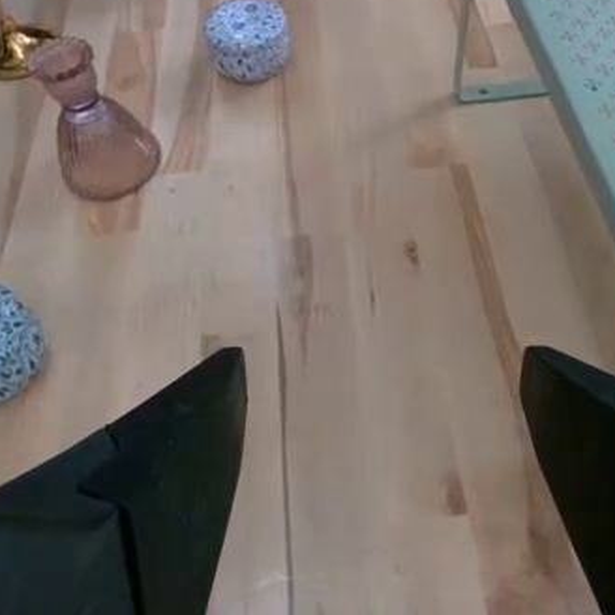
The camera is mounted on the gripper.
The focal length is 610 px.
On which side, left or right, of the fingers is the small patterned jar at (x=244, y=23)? left
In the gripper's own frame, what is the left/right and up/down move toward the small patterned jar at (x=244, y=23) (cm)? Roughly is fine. left: 8 cm, up: 7 cm
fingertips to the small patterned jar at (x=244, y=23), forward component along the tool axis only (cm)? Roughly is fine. 39 cm
